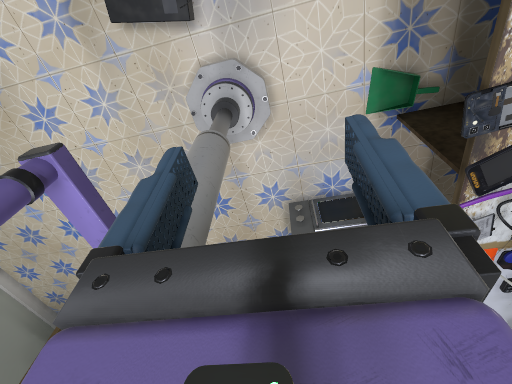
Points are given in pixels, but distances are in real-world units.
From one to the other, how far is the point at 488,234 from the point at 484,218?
56 millimetres

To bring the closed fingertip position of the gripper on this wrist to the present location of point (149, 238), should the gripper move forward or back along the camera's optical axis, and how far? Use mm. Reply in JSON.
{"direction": "back", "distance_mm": 53}

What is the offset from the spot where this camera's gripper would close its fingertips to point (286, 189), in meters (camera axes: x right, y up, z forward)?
(0.166, -0.008, 1.318)

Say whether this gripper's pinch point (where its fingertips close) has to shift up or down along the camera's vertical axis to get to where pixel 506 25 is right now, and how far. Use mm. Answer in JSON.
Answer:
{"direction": "up", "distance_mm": 200}

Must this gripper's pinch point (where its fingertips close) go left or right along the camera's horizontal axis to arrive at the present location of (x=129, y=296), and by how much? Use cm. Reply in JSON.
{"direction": "left", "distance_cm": 3.6}

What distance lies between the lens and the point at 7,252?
1897 mm

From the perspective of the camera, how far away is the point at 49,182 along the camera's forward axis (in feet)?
0.95

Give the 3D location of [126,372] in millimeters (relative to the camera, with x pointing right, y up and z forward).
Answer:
(-24, -34, 49)

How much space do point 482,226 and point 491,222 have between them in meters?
0.02

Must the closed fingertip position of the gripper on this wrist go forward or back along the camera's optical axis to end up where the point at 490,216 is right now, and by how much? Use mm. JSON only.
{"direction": "forward", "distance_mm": 378}

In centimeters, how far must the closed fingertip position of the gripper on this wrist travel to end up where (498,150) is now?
51.5

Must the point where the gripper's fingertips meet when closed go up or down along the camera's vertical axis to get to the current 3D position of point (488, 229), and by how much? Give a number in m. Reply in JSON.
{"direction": "down", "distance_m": 0.101}

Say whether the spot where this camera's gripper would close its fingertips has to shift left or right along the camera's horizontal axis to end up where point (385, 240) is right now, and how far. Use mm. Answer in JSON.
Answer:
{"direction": "right", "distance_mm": 25}

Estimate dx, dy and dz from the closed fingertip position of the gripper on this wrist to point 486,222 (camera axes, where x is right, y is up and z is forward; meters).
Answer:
(0.469, -0.085, 0.386)

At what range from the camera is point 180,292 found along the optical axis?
0.202 feet

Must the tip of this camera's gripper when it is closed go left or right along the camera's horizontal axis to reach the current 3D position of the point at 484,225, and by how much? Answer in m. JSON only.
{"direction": "right", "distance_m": 0.468}

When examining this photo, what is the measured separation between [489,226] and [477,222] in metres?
0.04

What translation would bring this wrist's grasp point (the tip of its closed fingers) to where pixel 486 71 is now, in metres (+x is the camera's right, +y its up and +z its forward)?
(0.342, 0.159, 0.242)

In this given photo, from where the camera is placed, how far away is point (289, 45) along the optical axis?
1055mm

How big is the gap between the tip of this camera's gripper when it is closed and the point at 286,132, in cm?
116.0
